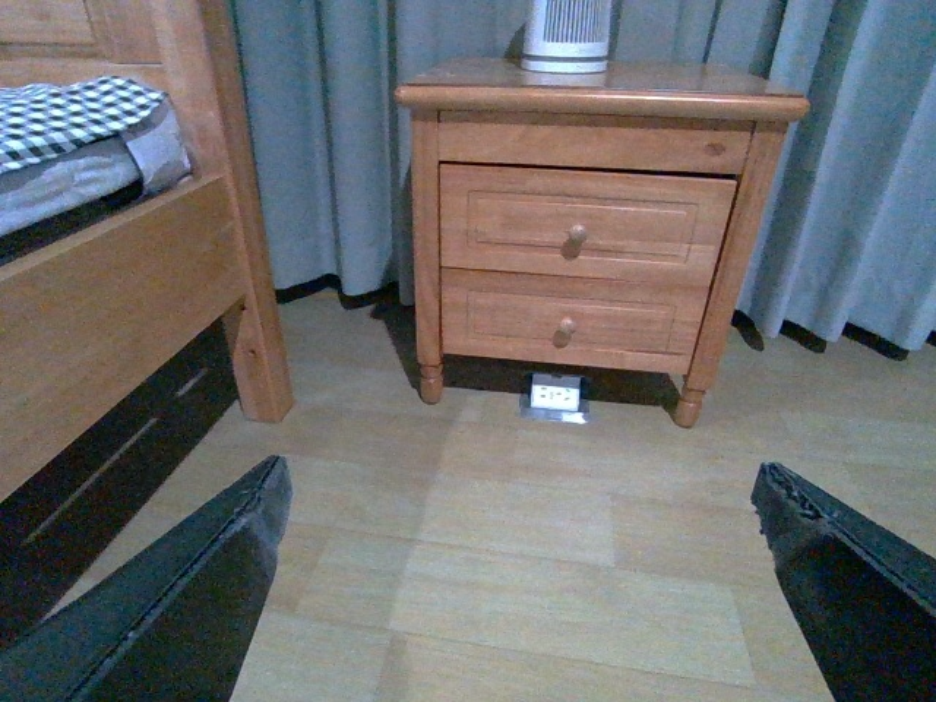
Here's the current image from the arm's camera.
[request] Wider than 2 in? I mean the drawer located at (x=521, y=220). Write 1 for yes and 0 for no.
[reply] 1
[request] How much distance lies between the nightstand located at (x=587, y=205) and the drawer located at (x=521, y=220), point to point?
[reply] 3.5 in
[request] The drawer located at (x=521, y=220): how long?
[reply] 14.7 in
